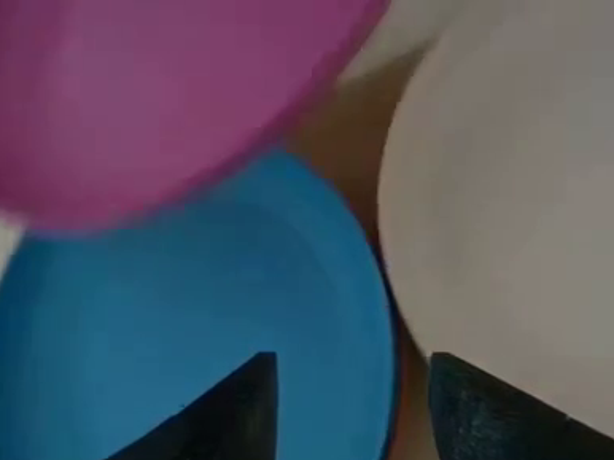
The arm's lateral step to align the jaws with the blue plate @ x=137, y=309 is 4.0 in left.
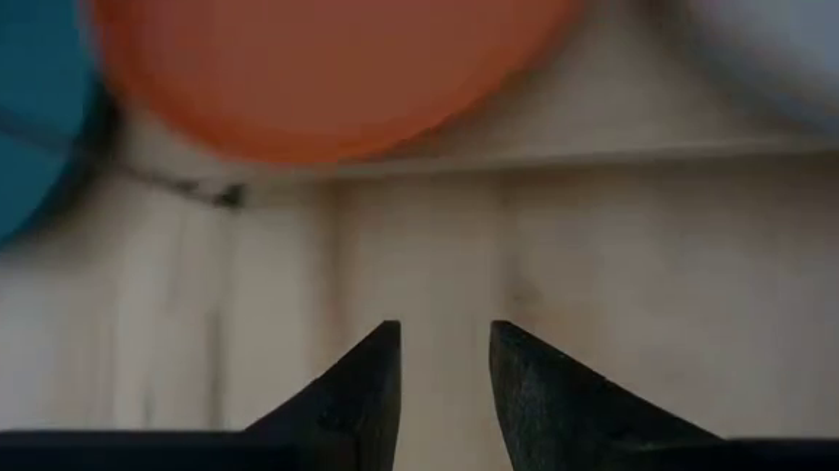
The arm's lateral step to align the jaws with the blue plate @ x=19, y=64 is 9.7 in left.
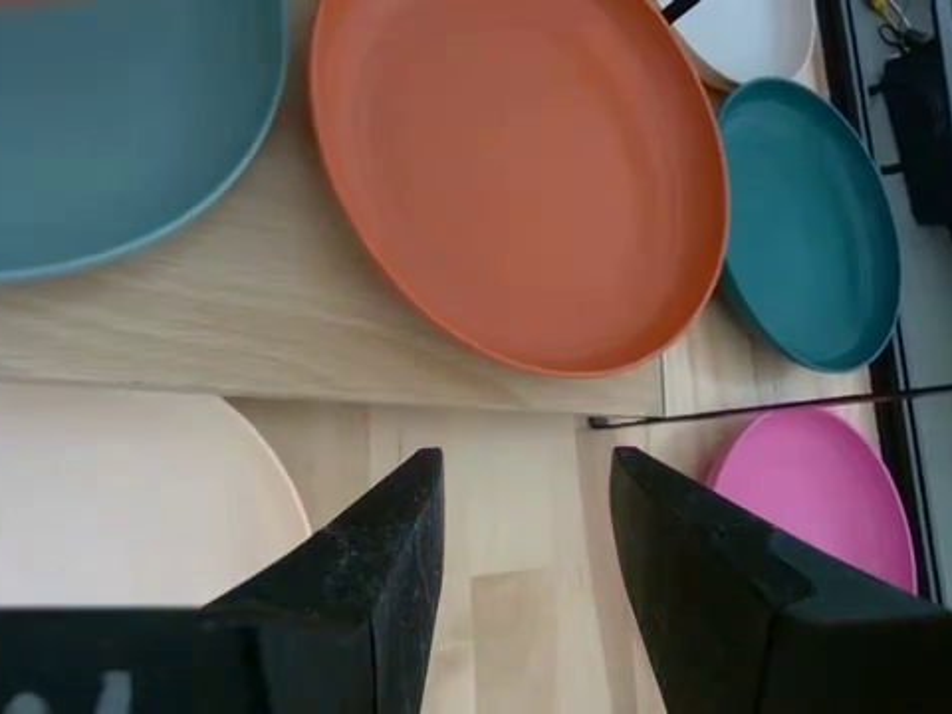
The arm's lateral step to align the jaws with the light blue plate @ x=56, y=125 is 5.6 in left.
